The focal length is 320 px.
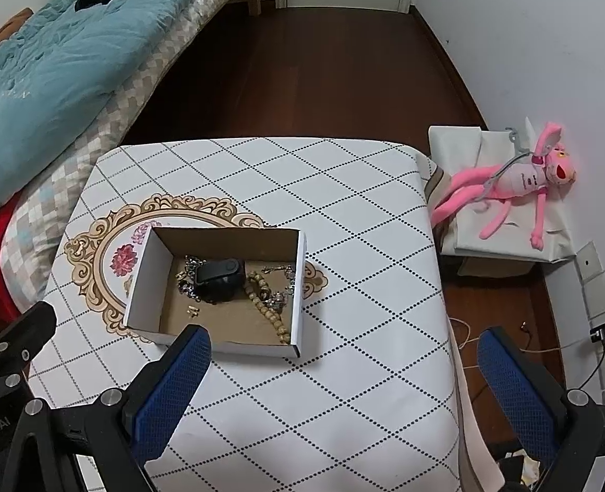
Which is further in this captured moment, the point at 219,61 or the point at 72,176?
the point at 219,61

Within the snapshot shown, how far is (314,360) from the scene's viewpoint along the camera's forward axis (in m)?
0.335

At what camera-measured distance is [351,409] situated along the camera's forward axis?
306 millimetres

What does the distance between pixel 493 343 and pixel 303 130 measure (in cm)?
115.4

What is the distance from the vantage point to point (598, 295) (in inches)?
19.39

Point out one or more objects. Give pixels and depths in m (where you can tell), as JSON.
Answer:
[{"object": "black wristband", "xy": [221, 278], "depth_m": 0.332}, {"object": "small open cardboard box", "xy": [148, 283], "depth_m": 0.337}, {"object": "silver chain", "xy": [188, 276]}, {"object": "diamond-pattern cloth", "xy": [372, 299], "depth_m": 0.365}, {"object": "pink plush toy", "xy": [518, 187], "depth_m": 0.669}]

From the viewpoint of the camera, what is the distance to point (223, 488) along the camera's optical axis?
0.875 ft

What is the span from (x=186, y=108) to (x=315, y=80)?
58.6 centimetres

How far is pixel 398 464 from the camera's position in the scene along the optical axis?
0.889 feet

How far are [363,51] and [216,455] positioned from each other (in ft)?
5.721

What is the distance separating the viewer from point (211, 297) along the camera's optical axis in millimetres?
363

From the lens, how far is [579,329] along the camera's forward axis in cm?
55.2

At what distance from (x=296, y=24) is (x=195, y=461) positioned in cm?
210.5

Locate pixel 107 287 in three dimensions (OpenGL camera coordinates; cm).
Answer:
(-27.3, -5.8, -38.6)

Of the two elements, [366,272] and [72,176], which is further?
[72,176]

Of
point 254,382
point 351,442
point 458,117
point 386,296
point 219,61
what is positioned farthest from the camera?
point 219,61

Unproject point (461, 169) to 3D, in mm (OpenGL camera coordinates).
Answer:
(419, 204, -765)

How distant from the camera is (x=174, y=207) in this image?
44.2 cm
